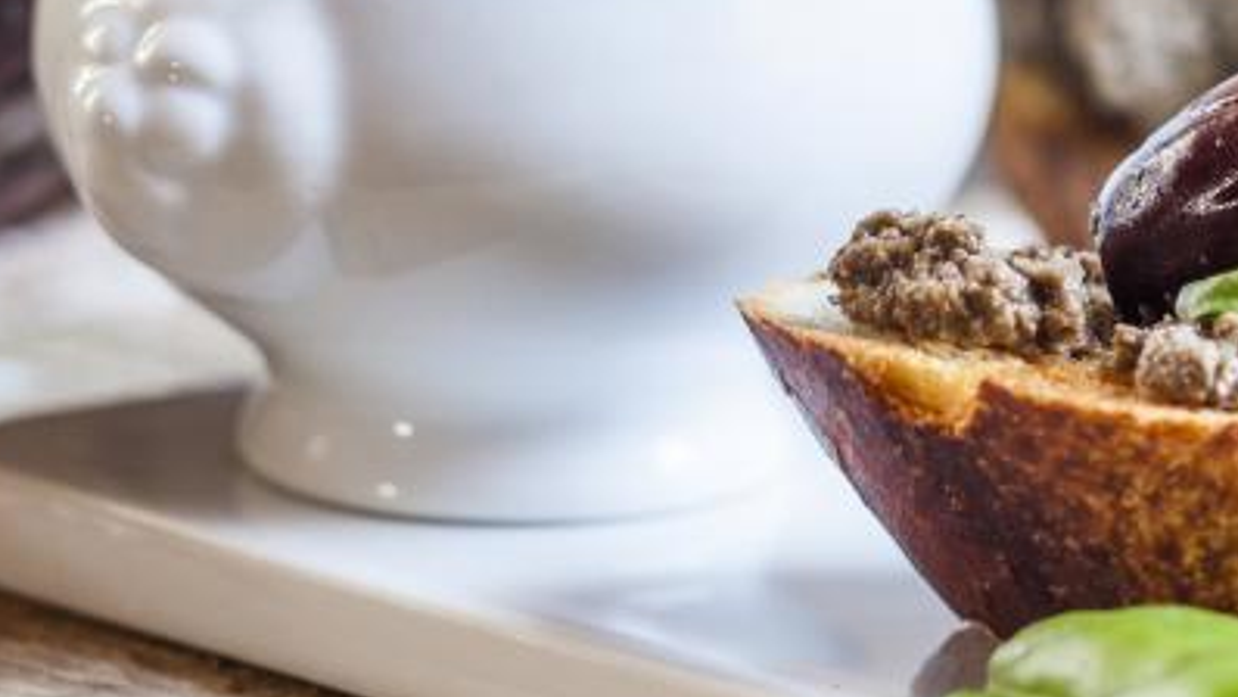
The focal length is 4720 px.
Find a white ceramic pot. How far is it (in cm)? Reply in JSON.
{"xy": [511, 116], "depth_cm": 33.6}
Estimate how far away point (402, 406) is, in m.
0.356
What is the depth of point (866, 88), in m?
0.349
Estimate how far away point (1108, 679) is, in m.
0.285
